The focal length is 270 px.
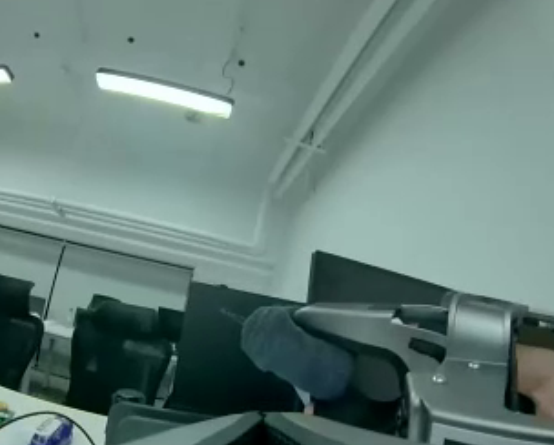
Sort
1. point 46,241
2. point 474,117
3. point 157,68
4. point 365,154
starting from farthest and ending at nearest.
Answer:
point 46,241, point 157,68, point 365,154, point 474,117

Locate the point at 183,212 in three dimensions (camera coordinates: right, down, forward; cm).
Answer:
(-111.9, -14.3, 322.4)

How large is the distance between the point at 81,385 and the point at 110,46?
2.97 m

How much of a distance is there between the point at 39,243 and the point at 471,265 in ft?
14.55

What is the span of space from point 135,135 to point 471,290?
3809mm

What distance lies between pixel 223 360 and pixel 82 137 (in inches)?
151.15

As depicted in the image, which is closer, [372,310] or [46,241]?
[372,310]

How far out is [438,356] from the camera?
0.11 metres

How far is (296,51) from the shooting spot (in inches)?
93.32

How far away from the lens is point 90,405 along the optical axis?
101.8 centimetres

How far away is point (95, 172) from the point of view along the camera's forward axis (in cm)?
306.0

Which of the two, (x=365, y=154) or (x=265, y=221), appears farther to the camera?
(x=265, y=221)

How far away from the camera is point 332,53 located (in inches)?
91.50

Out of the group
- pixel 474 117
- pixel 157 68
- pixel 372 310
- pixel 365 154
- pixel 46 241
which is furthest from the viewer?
pixel 46 241

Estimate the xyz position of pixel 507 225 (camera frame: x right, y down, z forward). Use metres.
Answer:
(0.861, -0.027, 0.886)

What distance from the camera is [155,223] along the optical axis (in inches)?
109.07

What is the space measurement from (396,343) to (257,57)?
2.84m

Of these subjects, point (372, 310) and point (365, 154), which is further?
point (365, 154)

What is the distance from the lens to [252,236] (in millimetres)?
3344

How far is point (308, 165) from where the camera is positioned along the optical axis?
321.4 cm

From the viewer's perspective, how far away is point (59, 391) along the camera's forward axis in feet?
7.75

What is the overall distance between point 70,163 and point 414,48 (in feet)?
12.42

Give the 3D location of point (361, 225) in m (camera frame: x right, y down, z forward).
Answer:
(0.614, 0.009, 1.985)
